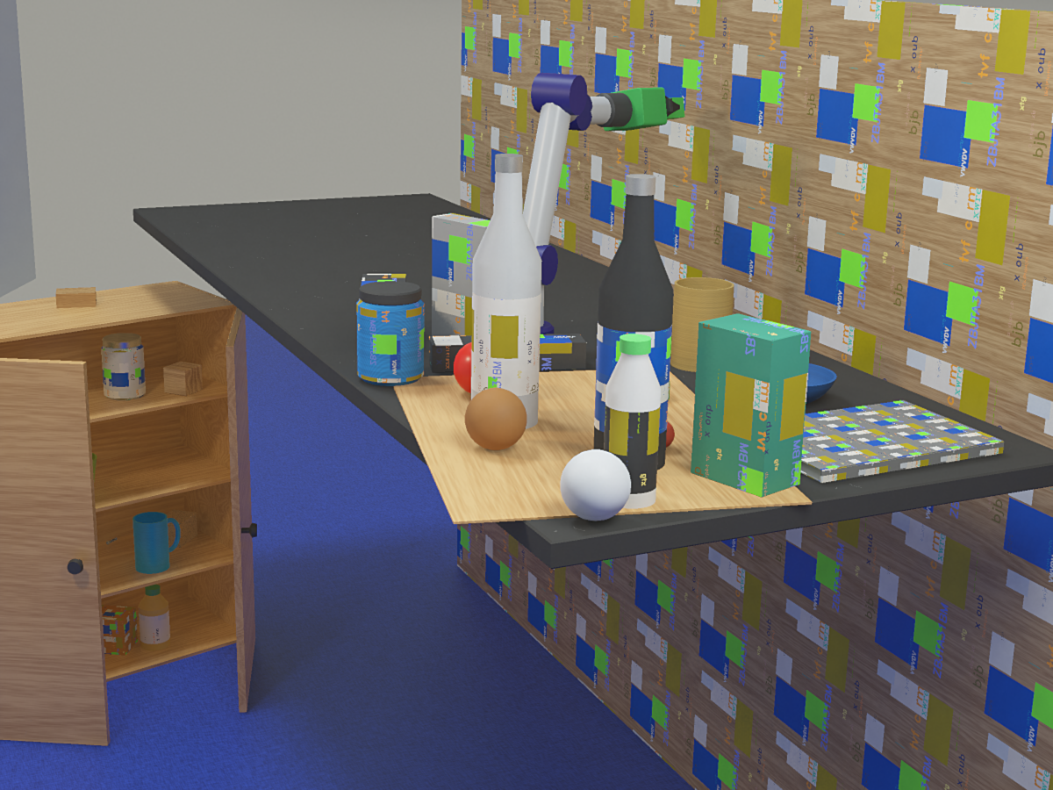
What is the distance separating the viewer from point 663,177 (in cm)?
255.2

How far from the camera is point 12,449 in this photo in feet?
8.587

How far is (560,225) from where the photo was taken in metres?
2.923

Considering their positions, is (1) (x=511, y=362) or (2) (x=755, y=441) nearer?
(2) (x=755, y=441)

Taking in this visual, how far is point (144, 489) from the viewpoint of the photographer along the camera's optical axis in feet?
9.885

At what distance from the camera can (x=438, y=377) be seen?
1.910m

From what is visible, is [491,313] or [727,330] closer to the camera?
[727,330]

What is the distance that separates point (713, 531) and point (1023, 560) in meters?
0.578

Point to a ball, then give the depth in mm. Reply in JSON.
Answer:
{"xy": [496, 419], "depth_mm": 1605}

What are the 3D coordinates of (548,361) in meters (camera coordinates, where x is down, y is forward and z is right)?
(-0.043, 1.959, 0.029)

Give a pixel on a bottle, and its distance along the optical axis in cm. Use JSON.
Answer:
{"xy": [507, 296], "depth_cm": 166.5}

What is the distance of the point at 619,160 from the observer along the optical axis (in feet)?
8.803

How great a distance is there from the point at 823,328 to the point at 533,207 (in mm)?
477

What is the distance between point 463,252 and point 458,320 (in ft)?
0.309

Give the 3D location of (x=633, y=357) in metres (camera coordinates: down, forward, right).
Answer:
(-0.035, 1.453, 0.101)

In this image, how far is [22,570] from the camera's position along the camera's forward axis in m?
2.681

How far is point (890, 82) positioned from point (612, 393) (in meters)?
0.781

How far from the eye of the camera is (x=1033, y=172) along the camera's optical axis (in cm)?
178.2
